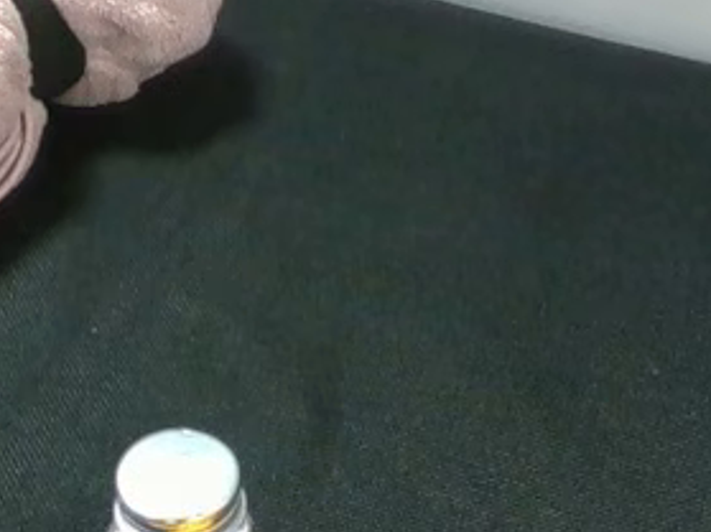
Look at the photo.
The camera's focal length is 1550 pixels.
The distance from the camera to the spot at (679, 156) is 61.2 cm.
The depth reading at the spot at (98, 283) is 54.3 cm.
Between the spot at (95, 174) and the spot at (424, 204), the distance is 12.4 cm.
